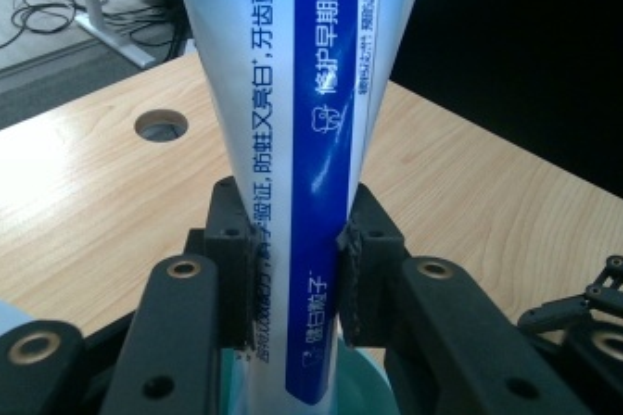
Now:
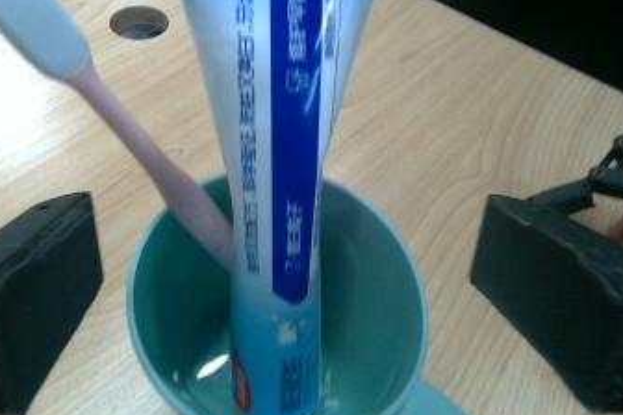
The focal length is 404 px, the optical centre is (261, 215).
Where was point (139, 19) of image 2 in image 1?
[161, 119]
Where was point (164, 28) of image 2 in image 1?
[184, 130]
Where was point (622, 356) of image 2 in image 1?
on the gripper
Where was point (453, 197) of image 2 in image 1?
hidden
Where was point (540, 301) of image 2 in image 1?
on the gripper
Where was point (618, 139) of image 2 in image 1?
[610, 259]
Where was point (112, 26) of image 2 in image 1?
[136, 128]
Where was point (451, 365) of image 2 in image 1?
out of view
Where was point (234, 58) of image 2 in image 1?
moved
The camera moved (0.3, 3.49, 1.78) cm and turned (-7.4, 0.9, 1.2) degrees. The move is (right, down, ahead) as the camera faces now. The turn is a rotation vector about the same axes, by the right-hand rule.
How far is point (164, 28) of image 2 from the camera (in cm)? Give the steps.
Match in image 1: (184, 130)
Lens distortion: small
Corrected for the turn = (184, 130) rotated by (7.4, -0.9, -1.2) degrees = (172, 75)
Parallax in y = 75 − 28 = 47 px
Pixels from centre = 75 − 215 = -140 px
Depth = (focal length × move down − pixels from centre × move ahead) / parallax = (404 × 3.49 − (-140) × 1.78) / 47 = (1409.96 − (-249.2)) / 47 = 1659.16 / 47 = 35.3 cm
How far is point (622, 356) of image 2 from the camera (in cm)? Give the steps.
Match in image 1: it moves with the camera, so can't triangulate
Estimated depth ≈ 5.9 cm
